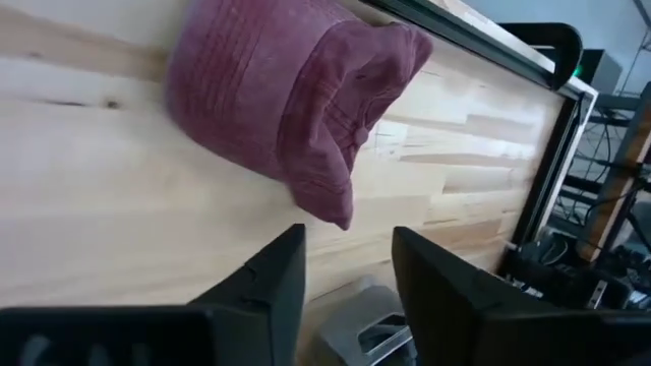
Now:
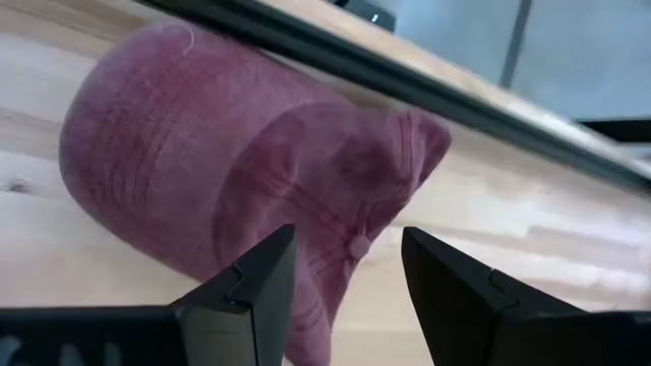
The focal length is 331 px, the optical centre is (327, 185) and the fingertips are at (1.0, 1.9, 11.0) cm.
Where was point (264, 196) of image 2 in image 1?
[324, 99]
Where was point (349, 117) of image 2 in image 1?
[375, 34]
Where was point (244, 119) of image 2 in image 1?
[302, 38]
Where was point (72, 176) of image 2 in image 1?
[173, 91]
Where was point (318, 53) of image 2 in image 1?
out of view
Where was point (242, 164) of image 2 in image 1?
[305, 75]
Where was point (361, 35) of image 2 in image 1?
out of view
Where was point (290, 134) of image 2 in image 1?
[337, 50]
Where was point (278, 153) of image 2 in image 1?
[333, 65]
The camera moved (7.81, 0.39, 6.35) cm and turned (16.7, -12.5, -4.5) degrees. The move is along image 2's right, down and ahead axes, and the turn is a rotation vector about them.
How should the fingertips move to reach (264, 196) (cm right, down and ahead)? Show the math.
In image 1: (324, 99)
Lens distortion: small
Corrected for the turn = (324, 99) rotated by (-16.7, 12.5, 4.5) degrees = (400, 200)
Shift in x = 400 - 264 = 136 px
Pixels from centre = 400 - 327 = 73 px
Depth = (focal length × move right - pixels from centre × move ahead) / shift = (331 × 7.81 - 73 × 6.35) / 136 = (2585.11 - 463.55) / 136 = 2121.56 / 136 = 15.6 cm
Right of the camera = (x - centre x) × depth / focal length = (264 - 327) × 15.6 / 331 = -3.0 cm
Down from the camera = (y - centre y) × depth / focal length = (196 - 185) × 15.6 / 331 = 0.5 cm
Offset = (right, down, depth) - fingertips = (-3.0, 0.5, 15.6) - (1.0, 1.9, 11.0) = (-4.0, -1.4, 4.6) cm
Between the fingers? no
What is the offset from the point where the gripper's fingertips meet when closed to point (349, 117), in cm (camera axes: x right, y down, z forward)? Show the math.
In image 1: (375, 34)
Lens distortion: small
Corrected for the turn = (375, 34) rotated by (-16.7, 12.5, 4.5) degrees = (453, 141)
Shift in x = 453 - 349 = 104 px
Pixels from centre = 453 - 327 = 126 px
Depth = (focal length × move right - pixels from centre × move ahead) / shift = (331 × 7.81 - 126 × 6.35) / 104 = (2585.11 - 800.1) / 104 = 1785.01 / 104 = 17.2 cm
Right of the camera = (x - centre x) × depth / focal length = (349 - 327) × 17.2 / 331 = 1.1 cm
Down from the camera = (y - centre y) × depth / focal length = (117 - 185) × 17.2 / 331 = -3.5 cm
Offset = (right, down, depth) - fingertips = (1.1, -3.5, 17.2) - (1.0, 1.9, 11.0) = (0.1, -5.4, 6.2) cm
Between the fingers? no
